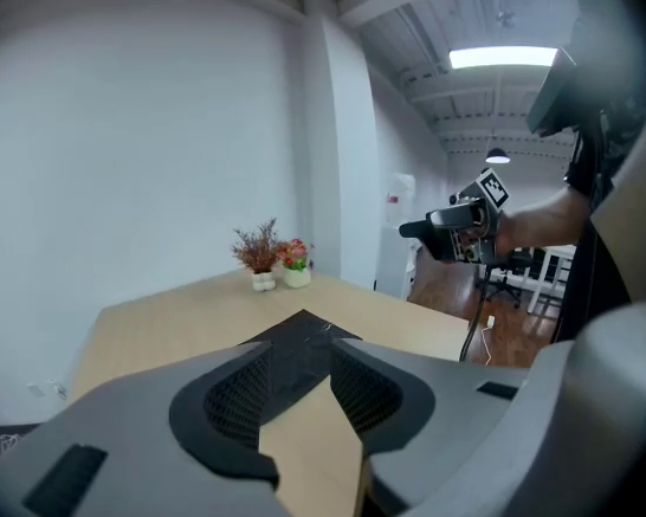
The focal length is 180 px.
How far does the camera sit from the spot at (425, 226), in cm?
approximately 31.2 cm
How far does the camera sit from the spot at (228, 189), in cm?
approximately 81.8 cm
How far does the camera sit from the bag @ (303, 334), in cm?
approximately 47.3 cm
